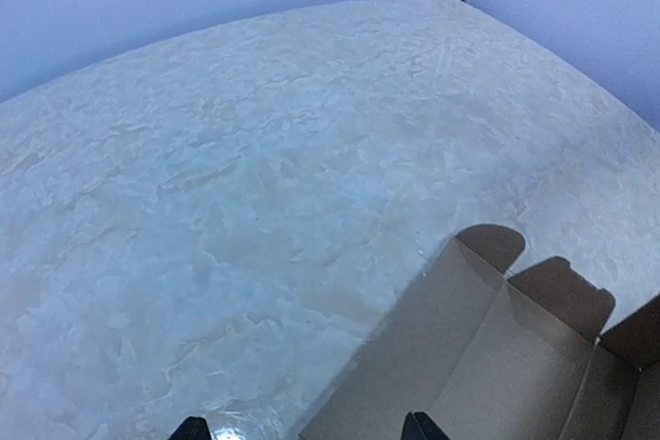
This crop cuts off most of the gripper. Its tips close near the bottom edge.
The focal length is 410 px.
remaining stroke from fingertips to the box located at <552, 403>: 8.0 centimetres
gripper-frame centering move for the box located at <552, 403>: right: 16.6 centimetres, down: 10.8 centimetres
